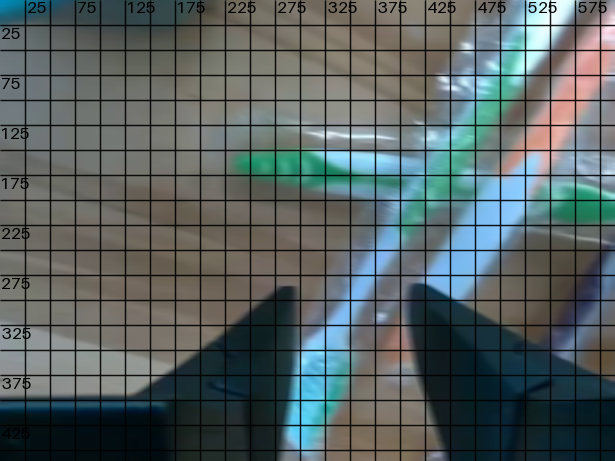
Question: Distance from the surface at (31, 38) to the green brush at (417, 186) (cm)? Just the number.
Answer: 11.7

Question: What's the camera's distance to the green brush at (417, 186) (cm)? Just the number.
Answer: 13.4

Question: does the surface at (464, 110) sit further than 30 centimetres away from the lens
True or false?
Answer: False.

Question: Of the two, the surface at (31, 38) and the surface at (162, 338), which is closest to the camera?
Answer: surface at (31, 38)

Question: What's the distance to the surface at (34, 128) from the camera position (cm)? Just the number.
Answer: 12.5

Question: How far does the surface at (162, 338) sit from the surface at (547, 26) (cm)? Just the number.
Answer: 15.3

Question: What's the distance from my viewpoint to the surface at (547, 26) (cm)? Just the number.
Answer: 12.5

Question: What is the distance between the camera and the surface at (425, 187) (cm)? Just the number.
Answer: 13.3

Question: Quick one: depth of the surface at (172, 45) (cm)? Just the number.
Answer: 12.2

